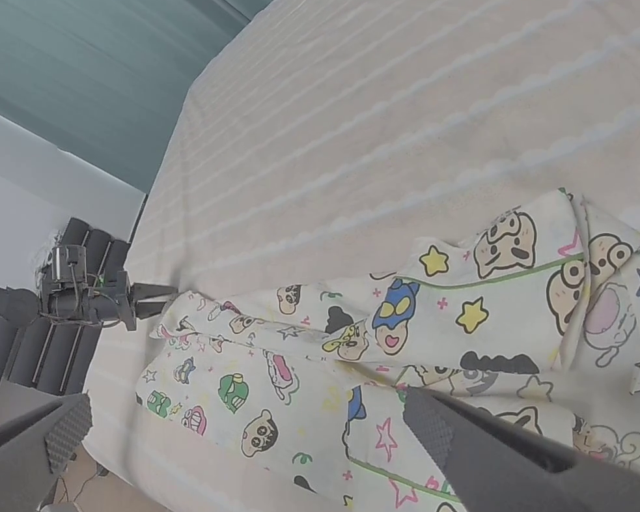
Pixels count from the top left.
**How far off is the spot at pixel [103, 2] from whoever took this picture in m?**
~1.13m

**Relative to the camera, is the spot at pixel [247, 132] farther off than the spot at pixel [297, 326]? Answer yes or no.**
yes

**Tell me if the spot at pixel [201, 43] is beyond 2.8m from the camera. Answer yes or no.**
no

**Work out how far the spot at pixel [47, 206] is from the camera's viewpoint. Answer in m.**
~1.84m

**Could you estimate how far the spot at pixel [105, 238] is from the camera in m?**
~2.12m

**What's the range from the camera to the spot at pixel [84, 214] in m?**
~2.02m

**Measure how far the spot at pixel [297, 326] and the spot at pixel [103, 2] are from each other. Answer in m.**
~1.80m

